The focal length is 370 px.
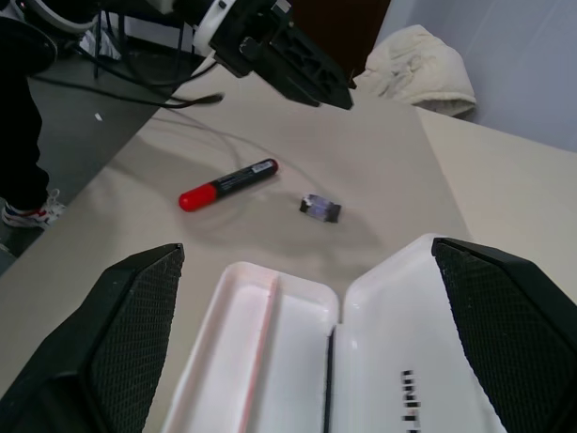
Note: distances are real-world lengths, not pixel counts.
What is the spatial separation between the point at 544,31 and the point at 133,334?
45.32 inches

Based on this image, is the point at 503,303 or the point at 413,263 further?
the point at 413,263

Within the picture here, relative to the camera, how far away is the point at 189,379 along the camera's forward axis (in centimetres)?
21.4

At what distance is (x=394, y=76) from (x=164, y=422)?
1153mm

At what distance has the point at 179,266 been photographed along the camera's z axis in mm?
101

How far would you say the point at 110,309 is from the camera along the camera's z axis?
2.50 inches

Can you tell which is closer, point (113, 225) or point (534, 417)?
point (534, 417)

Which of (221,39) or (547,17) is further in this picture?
(547,17)

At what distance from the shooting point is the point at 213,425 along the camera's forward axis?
19.9 centimetres

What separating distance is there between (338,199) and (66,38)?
0.28 meters

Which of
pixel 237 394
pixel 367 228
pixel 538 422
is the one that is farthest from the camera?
pixel 367 228

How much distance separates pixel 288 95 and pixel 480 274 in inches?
8.86

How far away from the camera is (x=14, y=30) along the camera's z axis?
26.9 cm

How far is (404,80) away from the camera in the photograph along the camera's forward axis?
1.08 m

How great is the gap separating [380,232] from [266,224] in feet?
0.38

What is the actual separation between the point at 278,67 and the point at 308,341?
0.19 meters

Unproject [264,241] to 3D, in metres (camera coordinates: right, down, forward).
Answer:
(-0.021, 0.022, 0.322)

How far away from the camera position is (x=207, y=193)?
12.99 inches

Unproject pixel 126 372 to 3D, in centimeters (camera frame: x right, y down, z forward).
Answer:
(-2.9, 2.8, 6.5)

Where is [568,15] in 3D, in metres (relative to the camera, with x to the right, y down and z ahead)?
(0.630, -0.454, 0.846)

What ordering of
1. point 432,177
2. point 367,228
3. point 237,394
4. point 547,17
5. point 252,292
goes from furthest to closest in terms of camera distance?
point 547,17 > point 432,177 > point 367,228 > point 252,292 > point 237,394

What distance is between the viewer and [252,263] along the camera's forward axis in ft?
0.90

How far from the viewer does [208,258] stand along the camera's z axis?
29.2 centimetres
